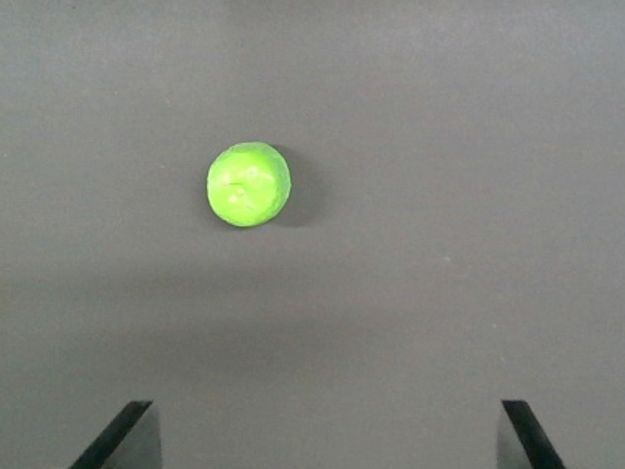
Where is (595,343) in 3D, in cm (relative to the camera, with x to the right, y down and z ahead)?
(28.9, 11.1, 56.8)

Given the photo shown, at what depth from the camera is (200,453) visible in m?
0.63

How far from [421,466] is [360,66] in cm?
41.9

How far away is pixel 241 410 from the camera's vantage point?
2.015ft

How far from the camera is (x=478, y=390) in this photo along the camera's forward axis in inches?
23.19

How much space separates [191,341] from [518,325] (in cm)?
33.3

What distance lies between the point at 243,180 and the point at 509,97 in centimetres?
25.7

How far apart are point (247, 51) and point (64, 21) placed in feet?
0.56

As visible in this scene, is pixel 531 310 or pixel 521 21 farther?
pixel 531 310

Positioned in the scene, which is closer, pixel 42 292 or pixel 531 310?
pixel 531 310

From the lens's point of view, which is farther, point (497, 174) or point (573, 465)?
point (573, 465)

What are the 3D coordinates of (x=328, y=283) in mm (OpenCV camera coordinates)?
(16, 48, 576)

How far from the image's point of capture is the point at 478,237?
55.4cm

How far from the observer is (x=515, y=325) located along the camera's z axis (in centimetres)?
57.0

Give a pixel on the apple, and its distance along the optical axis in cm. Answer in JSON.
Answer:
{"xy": [249, 183], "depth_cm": 50.1}

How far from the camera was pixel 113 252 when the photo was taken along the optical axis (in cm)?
58.6

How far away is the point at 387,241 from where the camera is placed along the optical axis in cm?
56.2

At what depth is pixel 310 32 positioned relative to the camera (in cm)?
52.5
